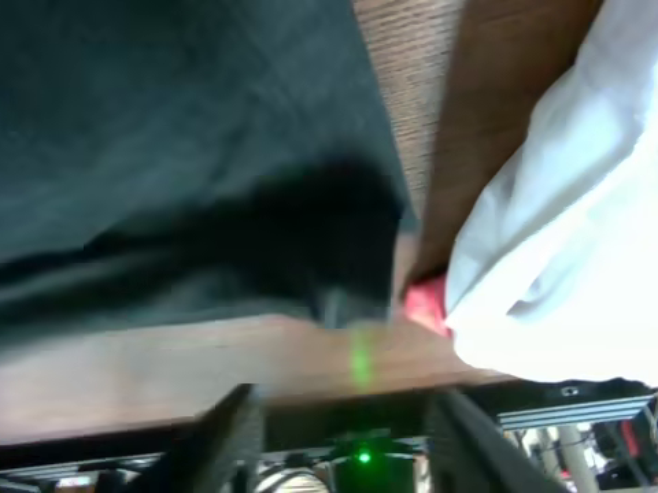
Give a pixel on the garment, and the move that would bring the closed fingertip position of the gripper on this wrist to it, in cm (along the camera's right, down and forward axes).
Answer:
(114, 151), offset (-5.5, -5.8, 1.4)

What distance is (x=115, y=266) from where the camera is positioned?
0.159m

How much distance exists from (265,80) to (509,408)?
0.298 metres

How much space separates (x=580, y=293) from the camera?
126mm

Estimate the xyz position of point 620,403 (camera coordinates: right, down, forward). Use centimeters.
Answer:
(20.1, 10.8, 29.8)

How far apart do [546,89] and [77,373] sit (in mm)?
292

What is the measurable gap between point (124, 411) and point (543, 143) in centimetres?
34.7

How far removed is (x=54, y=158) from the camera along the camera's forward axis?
0.354ft

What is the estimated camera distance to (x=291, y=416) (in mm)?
354

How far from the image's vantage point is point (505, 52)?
0.109m

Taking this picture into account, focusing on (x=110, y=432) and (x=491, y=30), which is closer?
(x=491, y=30)

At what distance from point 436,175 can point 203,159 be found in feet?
0.238

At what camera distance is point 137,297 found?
0.539 feet

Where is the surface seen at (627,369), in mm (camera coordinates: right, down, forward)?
(172, 71, 249)

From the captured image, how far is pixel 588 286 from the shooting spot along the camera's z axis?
123 mm

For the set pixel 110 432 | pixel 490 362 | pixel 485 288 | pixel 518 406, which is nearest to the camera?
pixel 485 288

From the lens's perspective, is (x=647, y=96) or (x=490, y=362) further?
(x=490, y=362)

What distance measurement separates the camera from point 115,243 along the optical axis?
155mm
